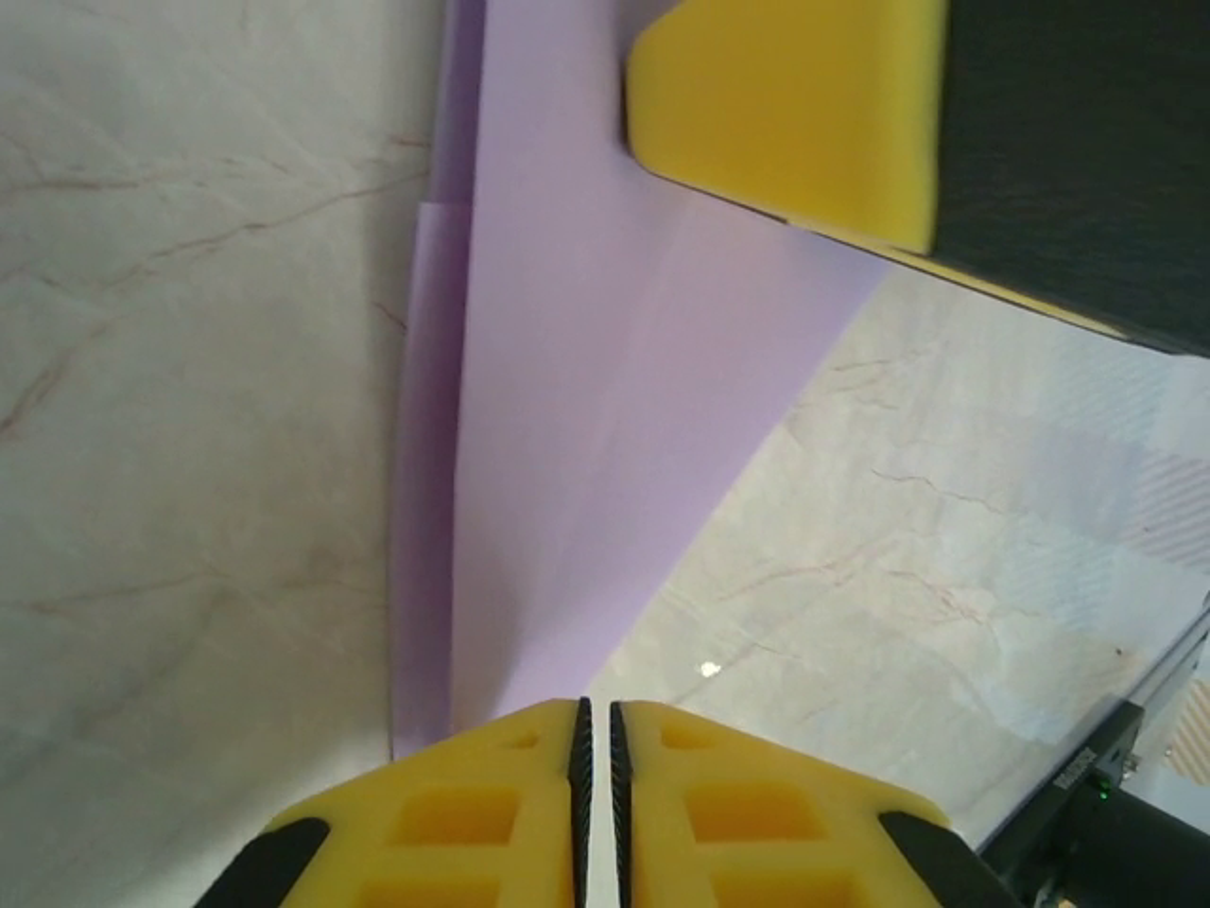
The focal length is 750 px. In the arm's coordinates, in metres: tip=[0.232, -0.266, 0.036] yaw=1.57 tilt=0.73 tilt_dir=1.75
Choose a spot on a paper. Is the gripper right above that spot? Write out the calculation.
Paper: at (570, 419)
Where the gripper would land: (505, 664)
Offset right in the picture: about 0.012 m
Offset up in the picture: about 0.035 m
Picture right, in the arm's axes = (cos(yaw), sin(yaw)) = (cos(1.57), sin(1.57)) = (0.001, 1.000)
Picture up, in the arm's axes = (-sin(yaw), cos(yaw)) = (-1.000, 0.001)
Move = offset right * picture right + offset up * picture up = 0.012 * (0.001, 1.000) + 0.035 * (-1.000, 0.001) = (-0.035, 0.012) m
New position = tip + move = (0.232, -0.266) + (-0.035, 0.012) = (0.197, -0.254) m
Distance to move = sqrt((-0.035)^2 + 0.012^2) = 0.037 m
Lined up (within 0.02 m)? 0.037 >= 0.02, so no
